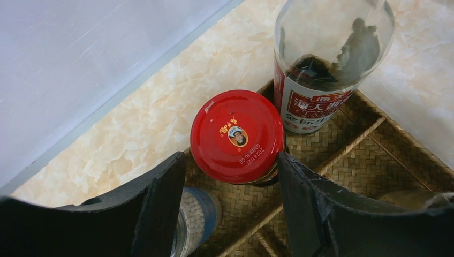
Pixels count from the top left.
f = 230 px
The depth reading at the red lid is 147 millimetres.
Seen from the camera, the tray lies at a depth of 270 millimetres.
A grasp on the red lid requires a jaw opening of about 58 millimetres.
